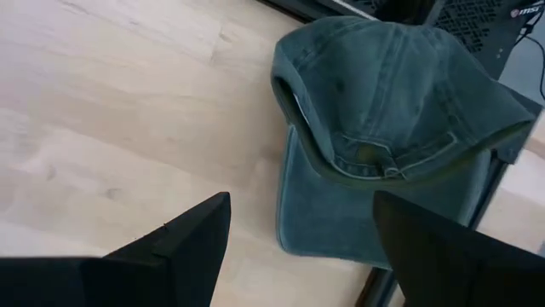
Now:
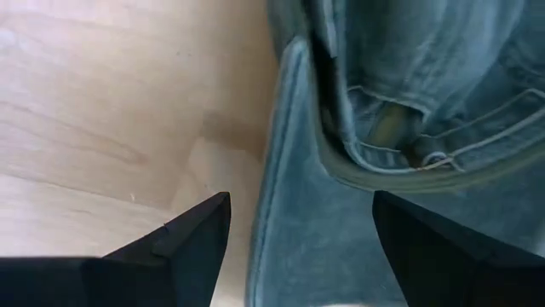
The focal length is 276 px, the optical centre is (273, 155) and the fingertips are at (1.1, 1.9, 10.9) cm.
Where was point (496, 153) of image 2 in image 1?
[426, 169]
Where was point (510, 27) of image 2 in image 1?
[420, 100]
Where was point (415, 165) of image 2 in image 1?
[381, 174]
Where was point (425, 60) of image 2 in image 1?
[367, 120]
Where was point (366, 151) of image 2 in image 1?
[349, 166]
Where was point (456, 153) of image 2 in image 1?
[404, 169]
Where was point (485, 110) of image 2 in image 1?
[427, 142]
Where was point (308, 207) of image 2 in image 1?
[309, 193]
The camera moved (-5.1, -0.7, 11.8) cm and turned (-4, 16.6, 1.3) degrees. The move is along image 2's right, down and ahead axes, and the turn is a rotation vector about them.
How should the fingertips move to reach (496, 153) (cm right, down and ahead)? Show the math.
In image 1: (426, 169)
Lens distortion: small
Without the rotation = (426, 169) rotated by (4, -16.6, -1.3) degrees = (334, 147)
Disparity in x = 334 - 496 = -162 px
Pixels from centre = 334 - 273 = 61 px
Depth = (focal length · move right - pixels from centre · move ahead) / disparity = (276 · (-5.1) - 61 · 11.8) / (-162) = (-1407.6 - 719.8) / (-162) = -2127.4 / (-162) = 13.1 cm
Right of the camera = (x - centre x) · depth / focal length = (496 - 273) · 13.1 / 276 = 10.6 cm
Down from the camera = (y - centre y) · depth / focal length = (153 - 155) · 13.1 / 276 = -0.1 cm
From the fingertips = (right, down, depth) - fingertips = (10.6, -0.1, 13.1) - (1.1, 1.9, 10.9) = (9.5, -2.0, 2.2) cm
Is that point where the fingertips would close? no
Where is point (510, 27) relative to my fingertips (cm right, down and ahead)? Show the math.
In image 1: (420, 100)
Lens distortion: small
Without the rotation = (420, 100) rotated by (4, -16.6, -1.3) degrees = (329, 84)
Disparity in x = 329 - 510 = -181 px
Pixels from centre = 329 - 273 = 56 px
Depth = (focal length · move right - pixels from centre · move ahead) / disparity = (276 · (-5.1) - 56 · 11.8) / (-181) = (-1407.6 - 660.8) / (-181) = -2068.4 / (-181) = 11.4 cm
Right of the camera = (x - centre x) · depth / focal length = (510 - 273) · 11.4 / 276 = 9.8 cm
Down from the camera = (y - centre y) · depth / focal length = (27 - 155) · 11.4 / 276 = -5.3 cm
From the fingertips = (right, down, depth) - fingertips = (9.8, -5.3, 11.4) - (1.1, 1.9, 10.9) = (8.7, -7.2, 0.5) cm
Is that point where the fingertips would close? no
